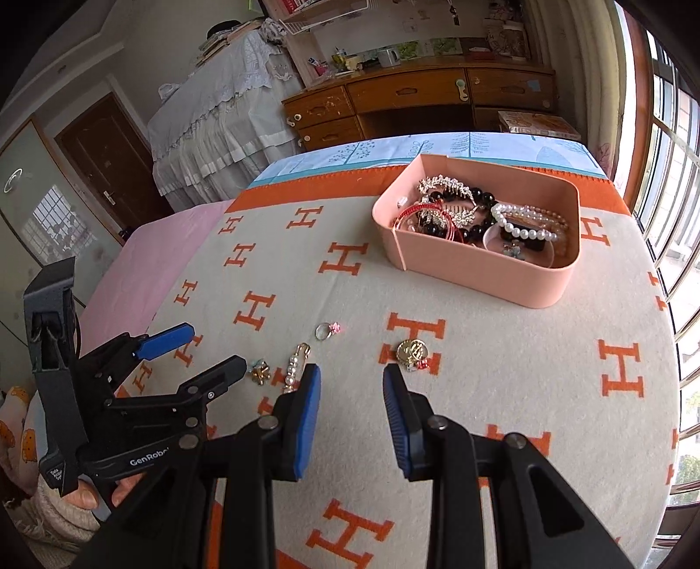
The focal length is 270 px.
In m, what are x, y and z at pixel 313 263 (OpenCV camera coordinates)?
(-0.041, -0.041, 0.284)

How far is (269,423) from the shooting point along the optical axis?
7.7cm

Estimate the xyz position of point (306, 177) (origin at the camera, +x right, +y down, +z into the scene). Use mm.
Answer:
(-79, -216, 427)

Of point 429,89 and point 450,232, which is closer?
point 450,232

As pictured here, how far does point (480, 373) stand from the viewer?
0.163 meters

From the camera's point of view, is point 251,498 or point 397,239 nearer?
point 251,498

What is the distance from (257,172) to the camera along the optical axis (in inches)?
51.54

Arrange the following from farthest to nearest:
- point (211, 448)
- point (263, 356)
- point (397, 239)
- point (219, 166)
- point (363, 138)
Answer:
point (219, 166), point (363, 138), point (263, 356), point (397, 239), point (211, 448)

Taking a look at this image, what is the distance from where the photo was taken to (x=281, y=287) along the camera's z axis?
28.1 centimetres

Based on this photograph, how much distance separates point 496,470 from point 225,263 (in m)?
0.387

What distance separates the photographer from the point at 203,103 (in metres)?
1.100

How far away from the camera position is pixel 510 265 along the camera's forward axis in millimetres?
154

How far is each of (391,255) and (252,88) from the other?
136.9cm

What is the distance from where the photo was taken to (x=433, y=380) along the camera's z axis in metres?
0.173

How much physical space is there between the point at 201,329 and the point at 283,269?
129 millimetres

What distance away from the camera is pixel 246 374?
22.9 cm

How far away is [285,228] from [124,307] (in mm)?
936
